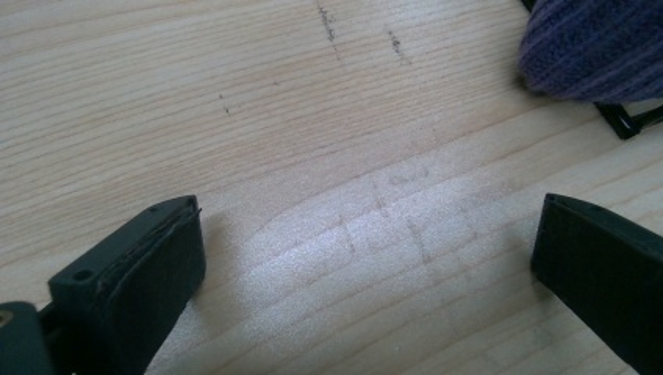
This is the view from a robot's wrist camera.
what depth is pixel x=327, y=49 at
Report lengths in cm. It's roughly 12.2 cm from the lens.
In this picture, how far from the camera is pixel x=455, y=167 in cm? 10.7 cm.
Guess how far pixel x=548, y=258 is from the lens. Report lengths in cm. 8.1 cm.
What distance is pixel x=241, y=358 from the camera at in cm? Pixel x=241, y=358 sits about 9.1 cm away.
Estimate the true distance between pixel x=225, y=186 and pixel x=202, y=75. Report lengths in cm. Around 4.3 cm.
